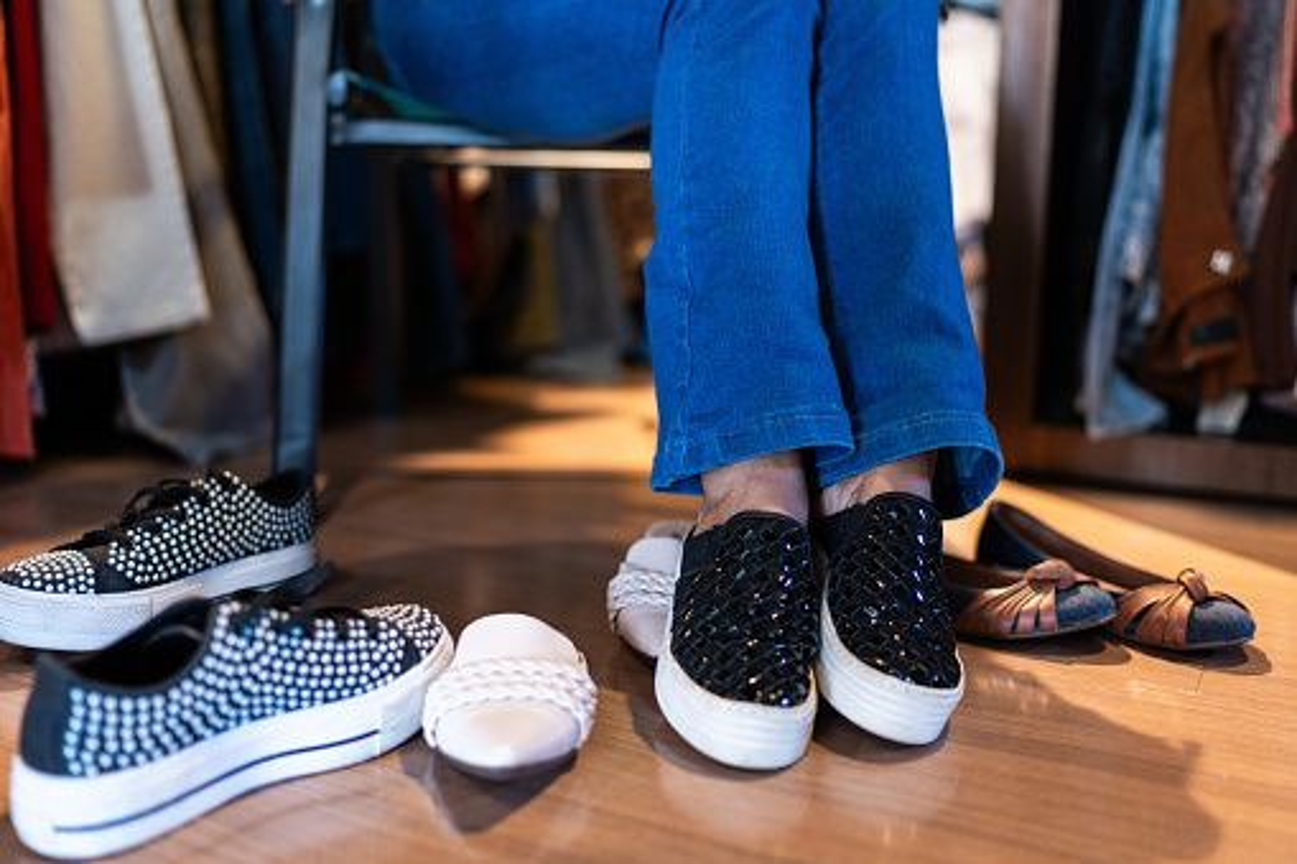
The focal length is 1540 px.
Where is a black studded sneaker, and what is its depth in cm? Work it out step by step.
Pixel: (742, 643)
Edges: (737, 765), (750, 513)
Apparent size = √((750 − 737)² + (765 − 513)²) = 252 px
Real size ≈ 15.3 cm
Depth = focal length × real size ÷ apparent size = 1540 × 15.3 ÷ 252 = 93.5 cm
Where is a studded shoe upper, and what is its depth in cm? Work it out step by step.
Pixel: (215, 676)
Edges: (26, 727), (434, 615)
Apparent size = √((434 − 26)² + (727 − 615)²) = 423 px
Real size ≈ 23.9 cm
Depth = focal length × real size ÷ apparent size = 1540 × 23.9 ÷ 423 = 87.0 cm
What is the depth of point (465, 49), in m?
1.259
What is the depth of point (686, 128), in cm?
102.9
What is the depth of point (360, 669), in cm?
92.8
